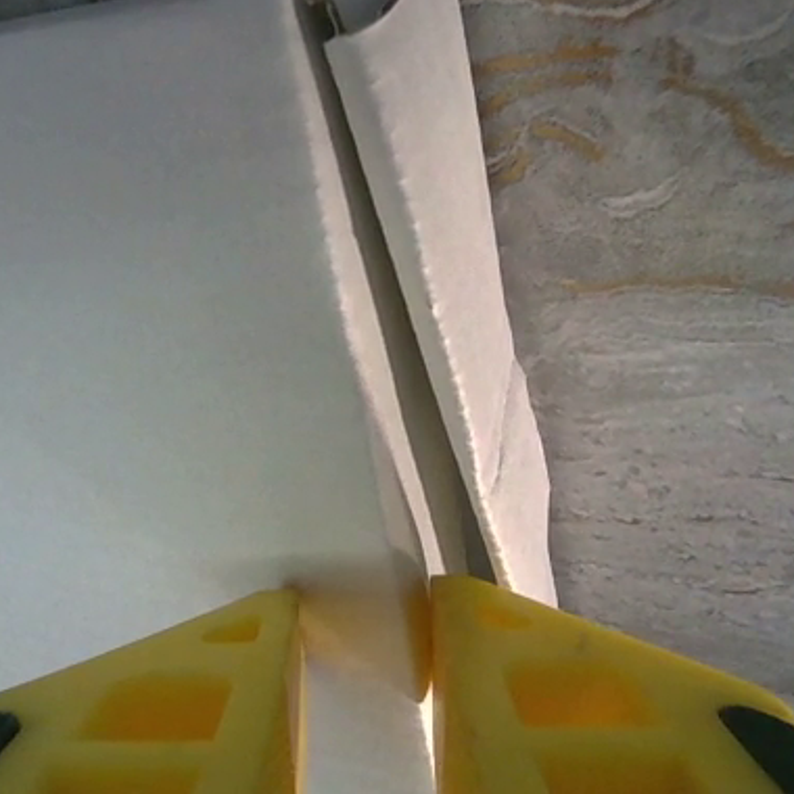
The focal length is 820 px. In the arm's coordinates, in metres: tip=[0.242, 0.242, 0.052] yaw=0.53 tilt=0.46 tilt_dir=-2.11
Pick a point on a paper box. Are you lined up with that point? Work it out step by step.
Paper box: at (99, 329)
Spot straight below the gripper: (369, 622)
Error right in the picture ≈ -0.037 m
Error up in the picture ≈ 0.026 m
Picture right, in the arm's axes = (cos(yaw), sin(yaw)) = (cos(0.53), sin(0.53)) = (0.863, 0.506)
Picture up, in the arm's axes = (-sin(yaw), cos(yaw)) = (-0.506, 0.863)
Move = error right · picture right + error up · picture up = -0.037 · (0.863, 0.506) + 0.026 · (-0.506, 0.863) = (-0.045, 0.004) m
Target = tip + move = (0.242, 0.242) + (-0.045, 0.004) = (0.197, 0.246) m
Length of the move = √((-0.045)² + 0.004²) = 0.045 m
Lined up (within 0.02 m)? 0.045 ≥ 0.02, so no
